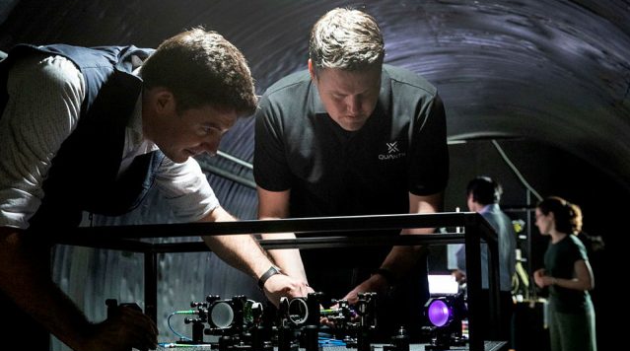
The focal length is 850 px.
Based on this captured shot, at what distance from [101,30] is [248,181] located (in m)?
3.21

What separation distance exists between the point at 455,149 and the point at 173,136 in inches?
428

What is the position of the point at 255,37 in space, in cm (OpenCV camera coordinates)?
(-41, -95, 591)

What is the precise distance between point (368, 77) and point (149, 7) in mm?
1645

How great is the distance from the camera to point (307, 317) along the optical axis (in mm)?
2698

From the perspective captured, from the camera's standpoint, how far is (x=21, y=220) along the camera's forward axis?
240 centimetres

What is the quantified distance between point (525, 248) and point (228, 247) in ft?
34.0

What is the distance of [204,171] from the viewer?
6.30 m

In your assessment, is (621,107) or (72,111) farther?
(621,107)

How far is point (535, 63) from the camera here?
7828 mm

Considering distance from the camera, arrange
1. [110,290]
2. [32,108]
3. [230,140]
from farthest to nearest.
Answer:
[230,140] > [110,290] > [32,108]

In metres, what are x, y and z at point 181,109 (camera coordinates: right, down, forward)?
(-0.45, -0.22, 2.84)

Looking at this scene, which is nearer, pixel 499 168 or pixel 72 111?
pixel 72 111

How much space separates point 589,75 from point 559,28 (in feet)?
3.67

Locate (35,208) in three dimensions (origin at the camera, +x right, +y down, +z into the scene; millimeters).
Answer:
(-822, 97, 2476)

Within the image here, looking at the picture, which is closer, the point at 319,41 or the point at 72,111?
the point at 72,111

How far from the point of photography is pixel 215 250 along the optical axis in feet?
10.9

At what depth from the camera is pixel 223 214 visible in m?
3.54

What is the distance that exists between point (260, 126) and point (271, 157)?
160 mm

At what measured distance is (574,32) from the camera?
624cm

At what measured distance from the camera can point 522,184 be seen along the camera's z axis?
13218 mm

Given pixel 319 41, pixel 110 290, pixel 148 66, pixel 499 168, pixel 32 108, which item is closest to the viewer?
pixel 32 108

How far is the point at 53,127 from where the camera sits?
2.48m
